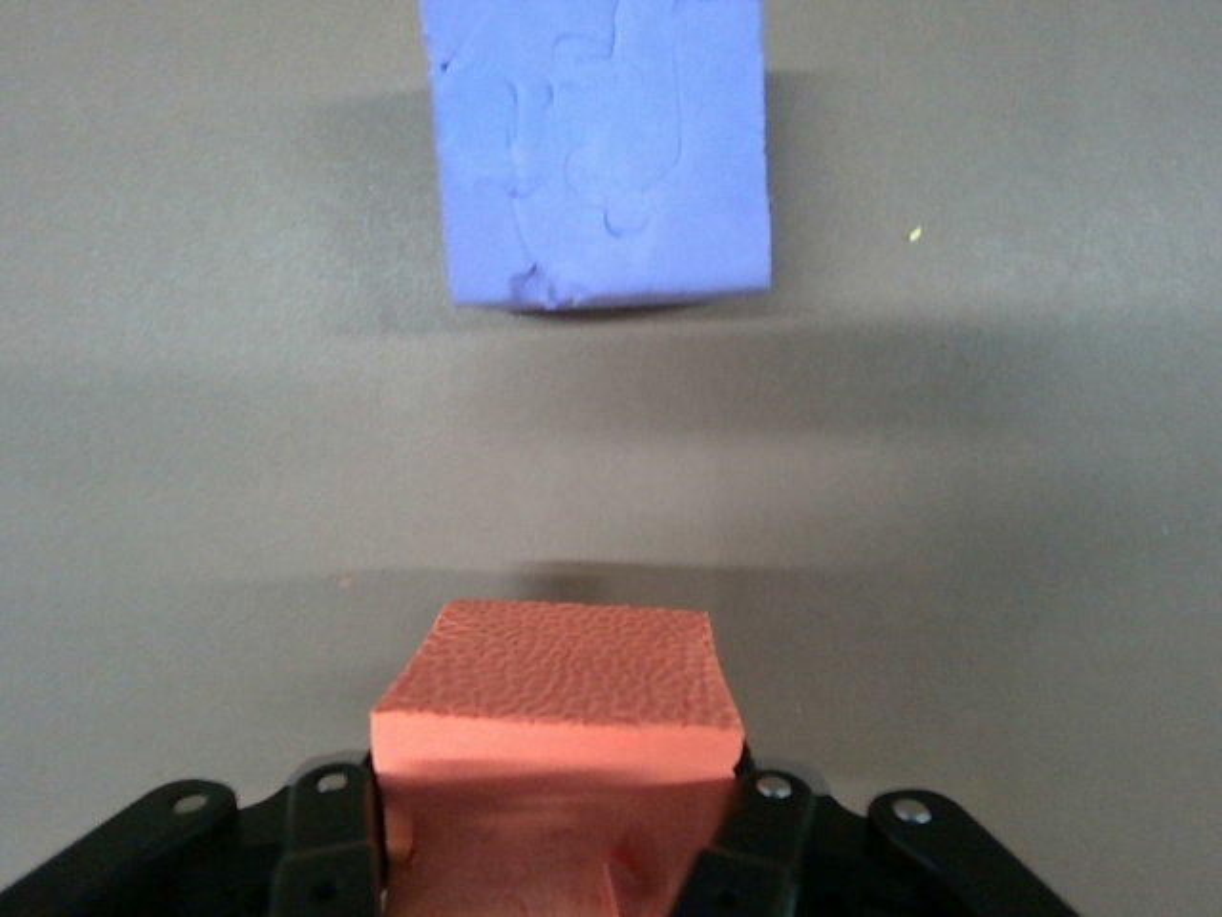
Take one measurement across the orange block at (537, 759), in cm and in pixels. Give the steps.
Real size ~ 5.9 cm
Endpoints: (375, 759), (737, 759)
Apparent size = 737 - 375 = 362 px
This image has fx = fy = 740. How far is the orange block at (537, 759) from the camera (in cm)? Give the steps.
Depth = focal length * real size / apparent size = 740 * 5.9 / 362 = 12.1 cm
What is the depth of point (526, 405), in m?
0.205
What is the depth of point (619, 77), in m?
0.133
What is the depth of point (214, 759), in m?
0.225
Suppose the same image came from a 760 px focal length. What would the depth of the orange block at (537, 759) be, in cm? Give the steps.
Depth = focal length * real size / apparent size = 760 * 5.9 / 362 = 12.4 cm
